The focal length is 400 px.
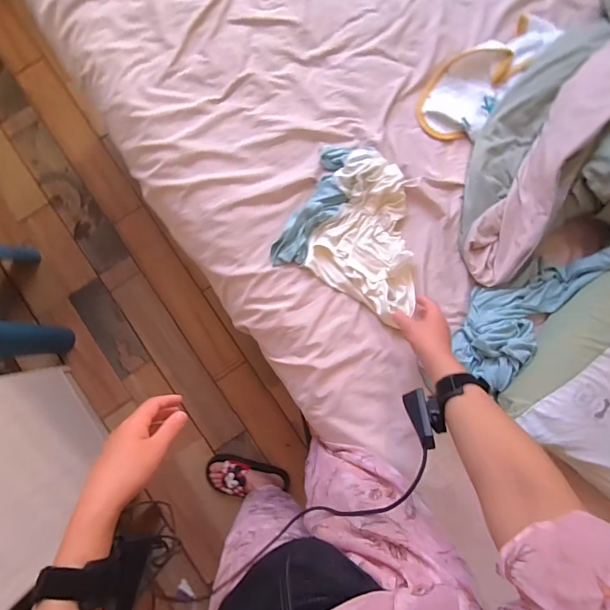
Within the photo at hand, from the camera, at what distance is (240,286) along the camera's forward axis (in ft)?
2.377

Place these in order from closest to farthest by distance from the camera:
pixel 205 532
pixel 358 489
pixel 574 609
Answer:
pixel 574 609
pixel 358 489
pixel 205 532

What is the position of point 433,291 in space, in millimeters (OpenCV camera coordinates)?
(233, -27, 716)

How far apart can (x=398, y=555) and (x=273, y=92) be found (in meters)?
0.736

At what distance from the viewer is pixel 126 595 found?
15.05 inches

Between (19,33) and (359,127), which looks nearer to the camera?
(359,127)

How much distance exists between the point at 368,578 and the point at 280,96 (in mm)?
735

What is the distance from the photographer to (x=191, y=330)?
1.264 m

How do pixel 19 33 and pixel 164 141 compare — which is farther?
pixel 19 33

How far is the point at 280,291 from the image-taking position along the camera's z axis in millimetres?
700

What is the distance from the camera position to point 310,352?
0.696 m

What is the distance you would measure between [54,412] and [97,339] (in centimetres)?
34.3

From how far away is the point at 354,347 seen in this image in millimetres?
686

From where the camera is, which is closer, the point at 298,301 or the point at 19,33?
the point at 298,301

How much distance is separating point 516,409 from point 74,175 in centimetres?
135.1

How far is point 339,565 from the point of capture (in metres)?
0.423

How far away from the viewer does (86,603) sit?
338mm

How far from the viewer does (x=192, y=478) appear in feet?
3.988

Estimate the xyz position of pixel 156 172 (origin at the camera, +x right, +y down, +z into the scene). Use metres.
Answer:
(-0.268, -0.241, 0.721)

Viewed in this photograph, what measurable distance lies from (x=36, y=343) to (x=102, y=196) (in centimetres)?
48.3

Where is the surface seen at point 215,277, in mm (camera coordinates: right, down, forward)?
(-165, -53, 741)

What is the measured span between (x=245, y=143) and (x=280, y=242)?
0.631 ft

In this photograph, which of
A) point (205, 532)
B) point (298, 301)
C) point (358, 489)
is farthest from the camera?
point (205, 532)
